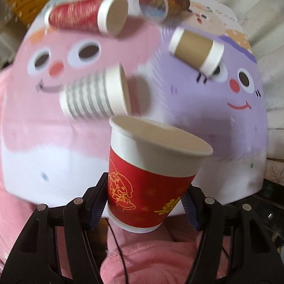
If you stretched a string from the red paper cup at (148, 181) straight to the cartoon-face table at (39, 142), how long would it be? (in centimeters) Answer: roughly 24.1 centimeters
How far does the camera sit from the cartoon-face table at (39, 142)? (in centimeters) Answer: roughly 20.2 centimeters
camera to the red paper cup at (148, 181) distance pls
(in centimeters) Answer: roughly 7.0 centimeters
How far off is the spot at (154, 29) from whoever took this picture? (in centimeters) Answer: roughly 22.3 centimeters
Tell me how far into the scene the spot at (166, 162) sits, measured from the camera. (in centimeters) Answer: roughly 6.4 centimeters
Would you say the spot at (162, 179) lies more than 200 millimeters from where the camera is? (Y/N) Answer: N
